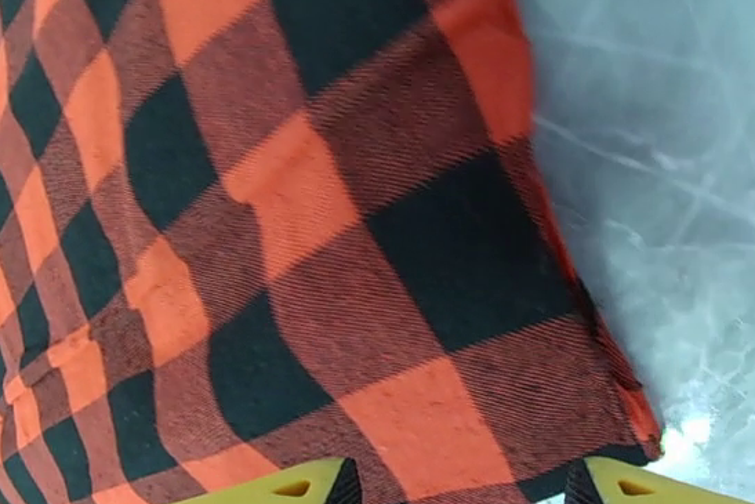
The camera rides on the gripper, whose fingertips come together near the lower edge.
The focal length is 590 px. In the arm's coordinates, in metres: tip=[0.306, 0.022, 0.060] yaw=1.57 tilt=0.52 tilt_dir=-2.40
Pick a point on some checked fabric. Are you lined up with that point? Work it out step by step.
Checked fabric: pixel (228, 232)
Going straight down, the gripper lands at: (538, 384)
Error right in the picture: about -0.089 m
Error up in the picture: about 0.031 m
Picture right, in the arm's axes = (cos(yaw), sin(yaw)) = (cos(1.57), sin(1.57)) = (0.001, 1.000)
Picture up, in the arm's axes = (-sin(yaw), cos(yaw)) = (-1.000, 0.001)
Move = error right * picture right + error up * picture up = -0.089 * (0.001, 1.000) + 0.031 * (-1.000, 0.001) = (-0.031, -0.089) m
Target = tip + move = (0.306, 0.022) + (-0.031, -0.089) = (0.275, -0.067) m
Distance to move = sqrt((-0.031)^2 + (-0.089)^2) = 0.094 m
Lined up (within 0.02 m)? 0.094 >= 0.02, so no
